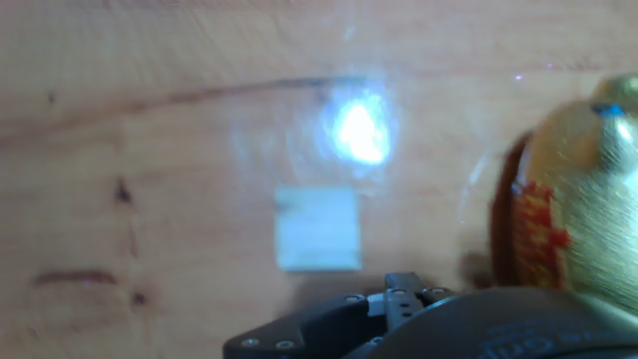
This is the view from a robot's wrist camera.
> With left and right reversed by mistake, which of the bright glare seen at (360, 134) or the piggy bank would be picked as 'the one on the left'? Format: JSON
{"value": "the piggy bank"}
> In a copy of this image mirrored left-to-right, is the bright glare to the right or left of the piggy bank? Format: JSON
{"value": "right"}
